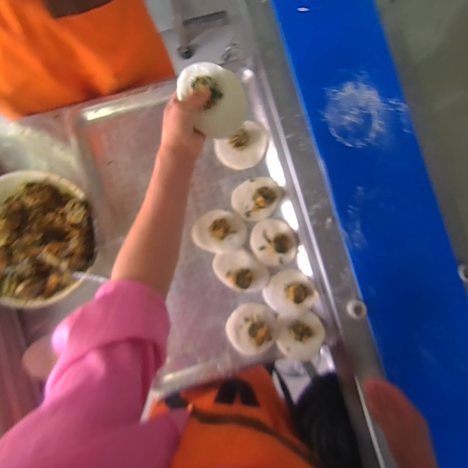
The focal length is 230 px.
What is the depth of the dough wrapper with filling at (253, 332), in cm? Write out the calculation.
Edge pixels: (250, 302), (250, 356)
True size: about 10.2 cm
Size in pixels = 356 - 302 = 54 px
Distance = focal length * true size / size in pixels = 230 * 10.2 / 54 = 43.4 cm
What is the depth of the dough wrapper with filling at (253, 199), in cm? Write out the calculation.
Edge pixels: (230, 198), (282, 198)
True size: about 10.0 cm
Size in pixels = 282 - 230 = 52 px
Distance = focal length * true size / size in pixels = 230 * 10.0 / 52 = 44.2 cm
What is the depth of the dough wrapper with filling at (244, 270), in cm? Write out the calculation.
Edge pixels: (213, 271), (269, 271)
True size: about 10.8 cm
Size in pixels = 269 - 213 = 56 px
Distance = focal length * true size / size in pixels = 230 * 10.8 / 56 = 44.4 cm
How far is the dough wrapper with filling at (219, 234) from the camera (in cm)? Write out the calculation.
Edge pixels: (191, 231), (247, 231)
True size: about 10.9 cm
Size in pixels = 247 - 191 = 56 px
Distance = focal length * true size / size in pixels = 230 * 10.9 / 56 = 44.8 cm
